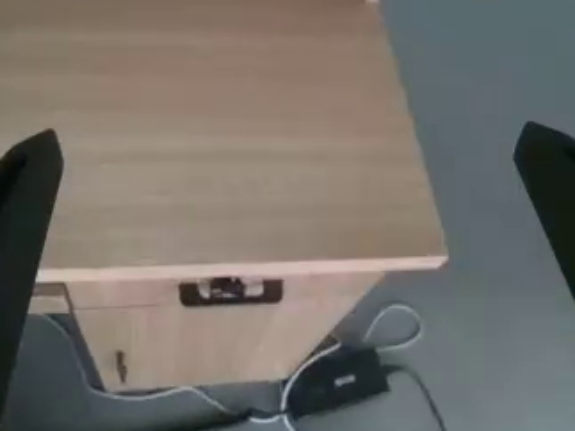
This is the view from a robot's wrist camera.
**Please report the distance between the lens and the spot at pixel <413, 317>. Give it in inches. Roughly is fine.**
Approximately 52 in.

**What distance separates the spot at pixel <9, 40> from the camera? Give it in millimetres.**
Looks like 539 mm.

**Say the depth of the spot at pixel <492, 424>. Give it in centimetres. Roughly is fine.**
Its depth is about 127 cm.

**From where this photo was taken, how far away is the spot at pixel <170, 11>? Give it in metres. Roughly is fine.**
The camera is 0.60 m from the spot at pixel <170, 11>.

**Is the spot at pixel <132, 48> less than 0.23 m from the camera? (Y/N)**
N

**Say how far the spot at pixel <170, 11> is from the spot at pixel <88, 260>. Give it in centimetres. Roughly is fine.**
Somewhere around 29 cm.

